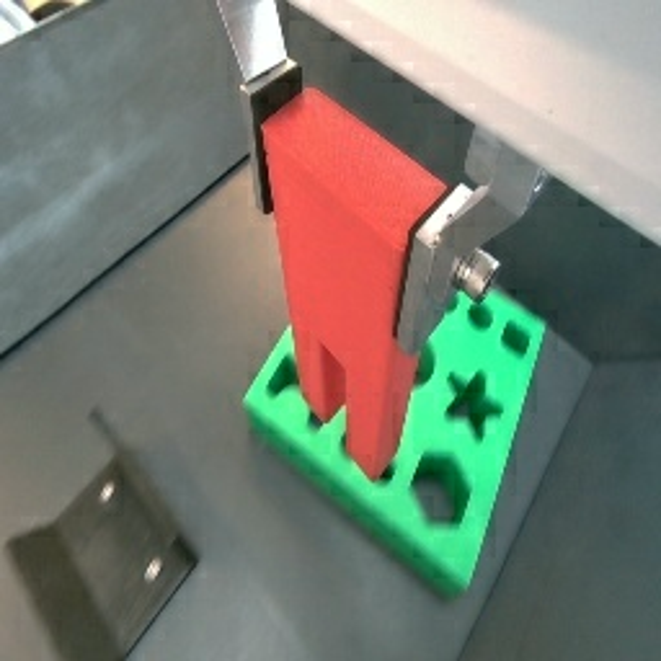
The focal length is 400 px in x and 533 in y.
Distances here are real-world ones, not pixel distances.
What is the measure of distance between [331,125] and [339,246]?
31mm

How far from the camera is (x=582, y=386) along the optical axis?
45.4 cm

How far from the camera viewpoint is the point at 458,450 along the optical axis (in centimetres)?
36.8

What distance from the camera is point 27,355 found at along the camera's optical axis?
45.3 cm

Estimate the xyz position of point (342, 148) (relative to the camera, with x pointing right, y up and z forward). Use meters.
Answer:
(0.006, 0.043, 0.128)

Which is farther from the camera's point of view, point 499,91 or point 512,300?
point 512,300

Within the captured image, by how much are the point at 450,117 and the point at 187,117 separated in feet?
1.137

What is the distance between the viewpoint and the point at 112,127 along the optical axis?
501mm

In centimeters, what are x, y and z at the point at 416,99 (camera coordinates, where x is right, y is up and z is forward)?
(11.3, 20.9, 48.2)

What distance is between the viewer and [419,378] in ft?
1.473

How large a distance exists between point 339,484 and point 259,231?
0.943 feet

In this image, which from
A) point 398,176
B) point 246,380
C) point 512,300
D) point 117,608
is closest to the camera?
point 398,176

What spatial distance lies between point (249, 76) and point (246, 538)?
0.329 m

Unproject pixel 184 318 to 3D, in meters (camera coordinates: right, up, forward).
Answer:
(-0.165, 0.010, 0.479)

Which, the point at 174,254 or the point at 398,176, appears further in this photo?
the point at 174,254

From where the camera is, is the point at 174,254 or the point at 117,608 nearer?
the point at 117,608

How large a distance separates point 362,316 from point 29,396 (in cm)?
44.5

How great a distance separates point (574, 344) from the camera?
18.54 inches

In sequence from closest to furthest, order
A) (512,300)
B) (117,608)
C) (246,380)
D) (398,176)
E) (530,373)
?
(398,176) < (117,608) < (530,373) < (246,380) < (512,300)

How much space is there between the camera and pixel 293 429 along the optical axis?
372mm

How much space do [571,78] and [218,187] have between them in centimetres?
55.7

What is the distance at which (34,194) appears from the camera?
0.461m

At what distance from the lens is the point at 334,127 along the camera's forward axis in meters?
0.132
